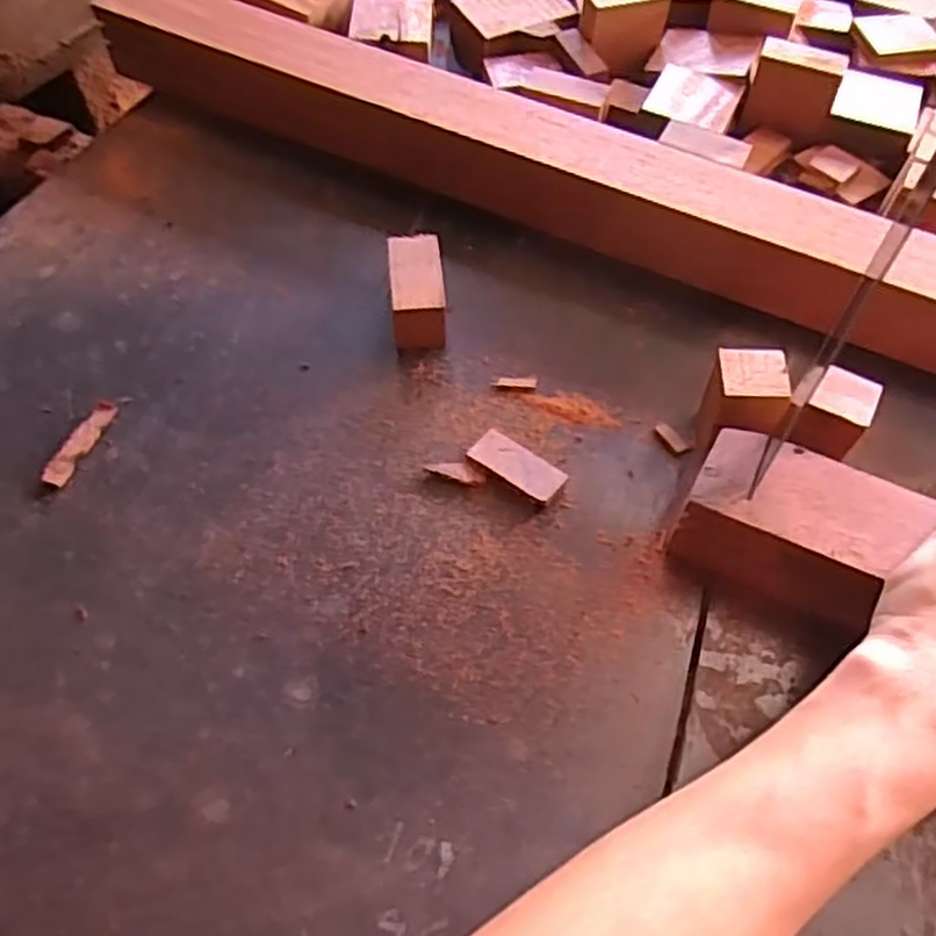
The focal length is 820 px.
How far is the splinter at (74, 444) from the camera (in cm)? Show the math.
Edges: (110, 401), (47, 487)
Physical size ≈ 5.3 cm
Size in pixels = √((110 − 47)² + (487 − 401)²) = 107 px
Depth = focal length × physical size / size in pixels = 820 × 5.3 / 107 = 40.6 cm
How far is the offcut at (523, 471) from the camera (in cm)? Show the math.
Edges: (477, 440), (559, 492)
Physical size ≈ 4.9 cm
Size in pixels = √((559 − 477)² + (492 − 440)²) = 97 px
Depth = focal length × physical size / size in pixels = 820 × 4.9 / 97 = 41.4 cm
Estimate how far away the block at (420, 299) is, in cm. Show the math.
Edges: (413, 235), (421, 351)
Physical size ≈ 6.4 cm
Size in pixels = √((421 − 413)² + (351 − 235)²) = 116 px
Depth = focal length × physical size / size in pixels = 820 × 6.4 / 116 = 45.2 cm
